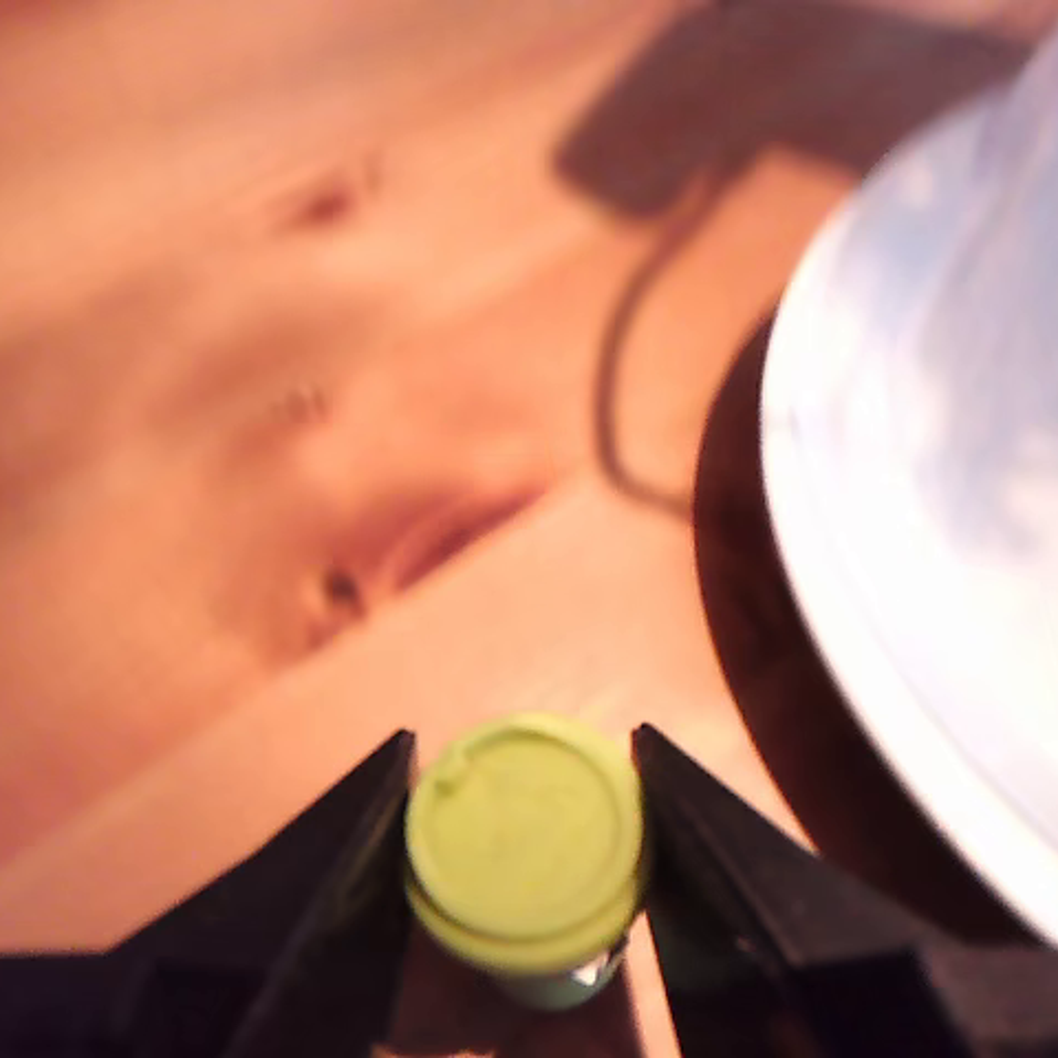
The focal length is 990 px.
<question>The capsule near (x=525, y=836): how wide? (Unit: metres) Digits only.</question>
<answer>0.025</answer>
<question>How much distance separates the camera from the capsule near (x=525, y=836)? (Unit: metres) Digits only.</question>
<answer>0.110</answer>
